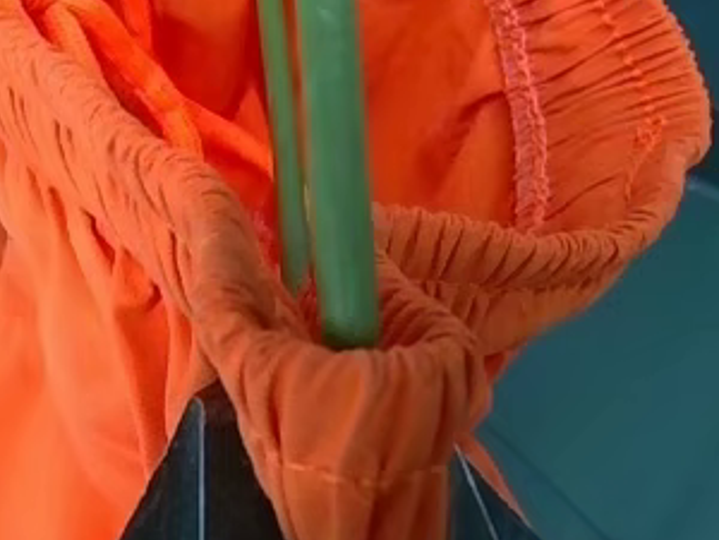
What's the camera depth reading for the surface at (87, 145)? -> 8.9 cm
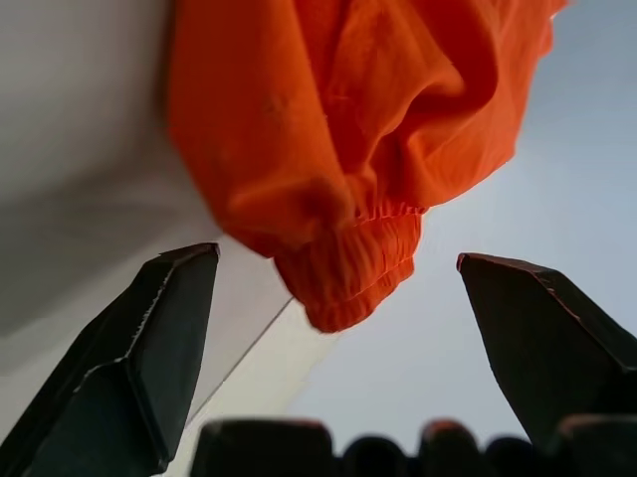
What's the camera depth reading for the surface at (193, 246)? -> 9.6 cm
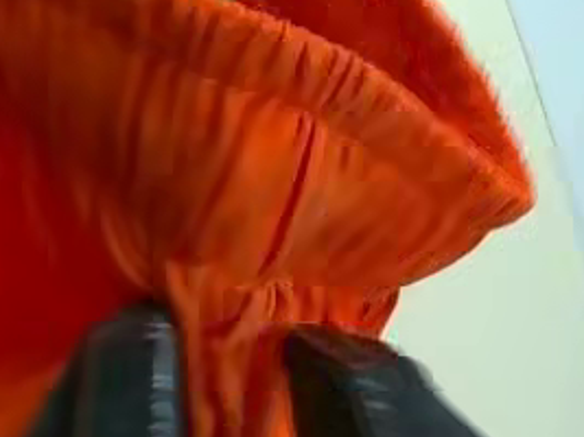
What's the camera depth reading for the surface at (246, 132)? -> 9.0 cm
